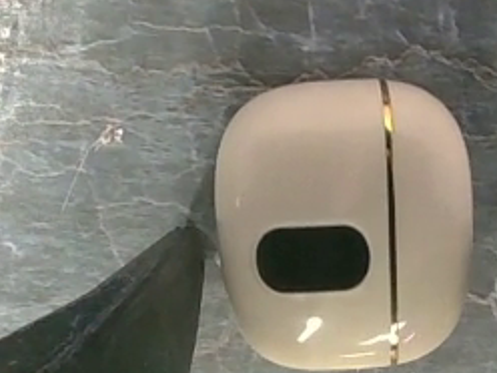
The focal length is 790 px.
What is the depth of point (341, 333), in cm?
13.4
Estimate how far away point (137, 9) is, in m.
0.14
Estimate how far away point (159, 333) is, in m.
0.12
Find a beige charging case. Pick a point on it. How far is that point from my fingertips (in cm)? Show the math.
Where the fingertips would meet: pixel (350, 249), depth ≈ 14.9 cm
Beige charging case: pixel (345, 177), depth ≈ 12.9 cm
Forward = object depth − fingertip depth = 12.9 − 14.9 = -2.0 cm
Right of the fingertips ≈ -0.1 cm
Down from the fingertips ≈ -1.5 cm
Distance = √(forward² + right² + down²) = √((-2.0)² + (-0.1)² + (-1.5)²) = 2.5 cm
